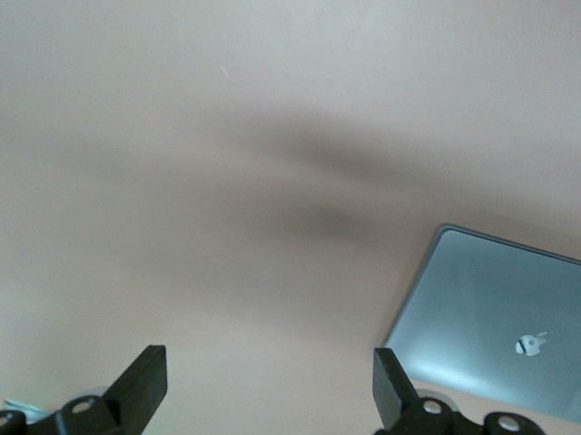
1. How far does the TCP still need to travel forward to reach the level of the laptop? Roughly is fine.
Only counting the approach direction, the laptop is forward of the fingertip plane by 242 millimeters.
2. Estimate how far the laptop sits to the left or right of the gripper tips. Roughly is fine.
With respect to the gripper tips, the lateral displacement of the laptop is 239 millimeters right.
